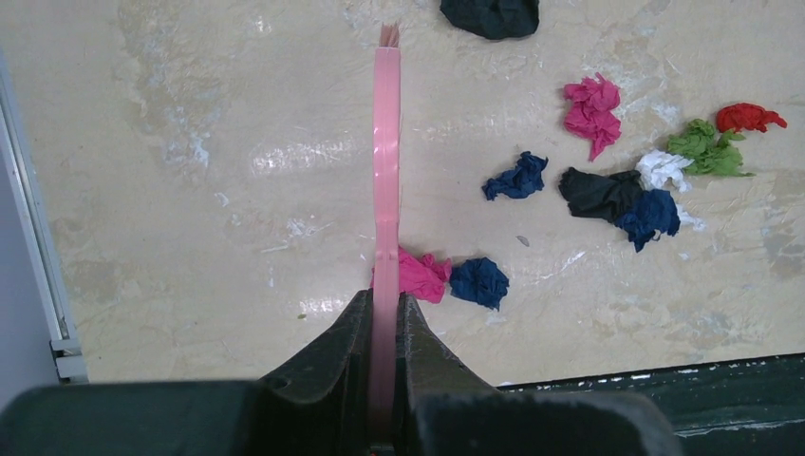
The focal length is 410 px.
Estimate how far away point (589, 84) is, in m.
0.322
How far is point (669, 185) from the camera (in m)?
0.364
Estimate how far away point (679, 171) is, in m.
0.354
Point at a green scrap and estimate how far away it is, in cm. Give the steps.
Position in the image: (714, 154)
Endpoints: (709, 174), (712, 125)
Apparent size = sqrt((712 - 709)^2 + (174 - 125)^2) = 49 px
Actual size: about 4.2 cm
Depth = focal length * actual size / apparent size = 410 * 4.2 / 49 = 35.1 cm
